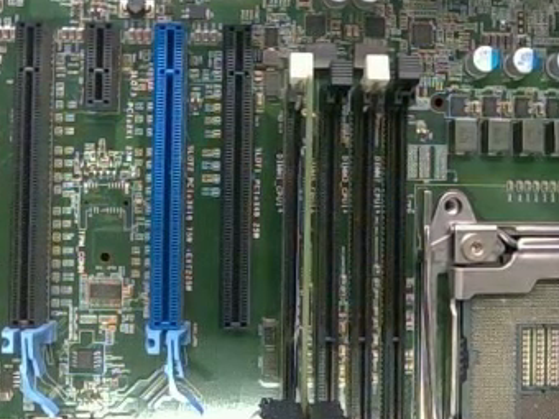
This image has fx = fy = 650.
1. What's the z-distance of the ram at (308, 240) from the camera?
around 19.4 cm
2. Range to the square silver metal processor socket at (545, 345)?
around 20.2 cm
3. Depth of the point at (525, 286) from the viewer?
around 19.7 cm
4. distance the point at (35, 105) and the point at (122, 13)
around 3.9 cm
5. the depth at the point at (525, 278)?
around 19.7 cm
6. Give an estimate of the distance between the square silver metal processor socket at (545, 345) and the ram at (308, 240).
around 8.1 cm
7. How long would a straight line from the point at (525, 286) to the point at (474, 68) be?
around 6.8 cm
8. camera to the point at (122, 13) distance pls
around 19.7 cm
